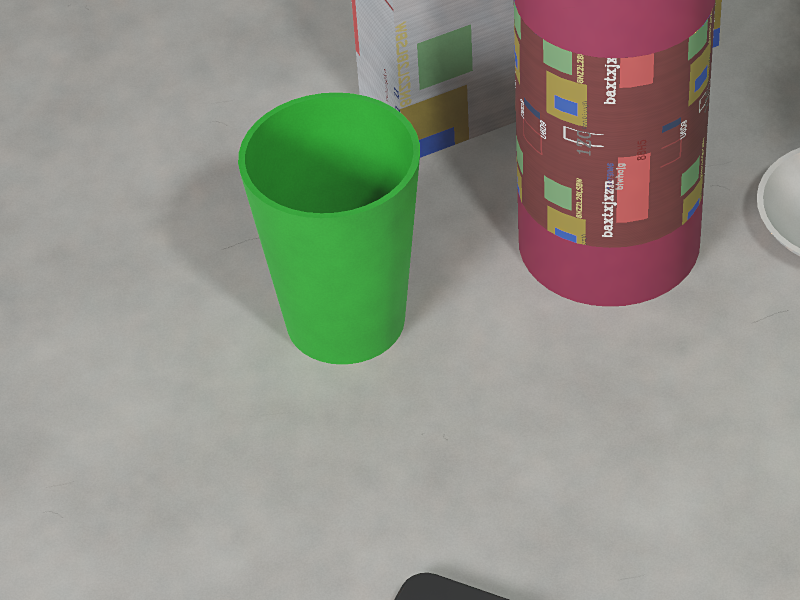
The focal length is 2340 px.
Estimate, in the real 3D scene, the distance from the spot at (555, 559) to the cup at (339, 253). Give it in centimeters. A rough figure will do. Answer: 16 centimetres
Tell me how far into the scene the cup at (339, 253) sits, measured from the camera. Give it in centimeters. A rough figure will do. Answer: 102 centimetres
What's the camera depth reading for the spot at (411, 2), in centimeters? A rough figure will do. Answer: 111 centimetres
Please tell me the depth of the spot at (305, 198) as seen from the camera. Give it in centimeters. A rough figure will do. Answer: 109 centimetres
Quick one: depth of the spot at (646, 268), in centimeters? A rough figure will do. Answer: 109 centimetres
